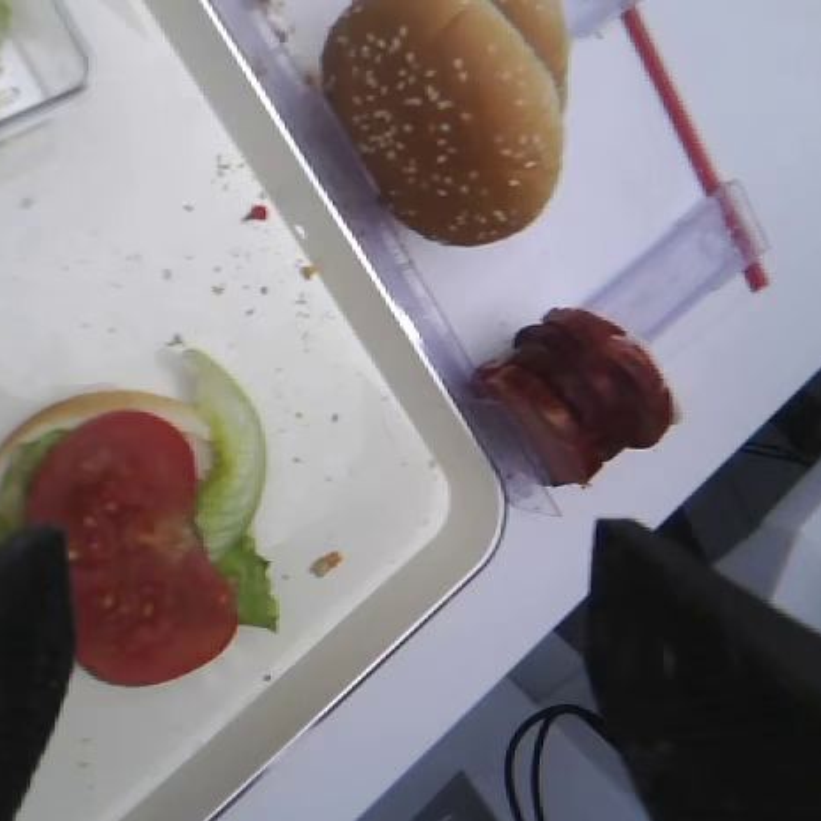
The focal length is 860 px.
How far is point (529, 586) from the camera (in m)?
0.371
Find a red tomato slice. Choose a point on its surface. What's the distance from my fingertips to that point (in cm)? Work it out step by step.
Where the fingertips would meet: pixel (333, 584), depth ~ 12.1 cm
Red tomato slice: pixel (117, 485), depth ~ 27.0 cm
Ahead = object depth - fingertip depth = 27.0 - 12.1 = 14.9 cm
Right of the fingertips ~ -6.6 cm
Down from the fingertips ~ 0.4 cm
Straight-line distance = sqrt(ahead**2 + right**2 + down**2) = sqrt(14.9**2 + (-6.6)**2 + 0.4**2) = 16.3 cm
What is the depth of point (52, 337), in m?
0.286
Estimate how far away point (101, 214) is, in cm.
29.1
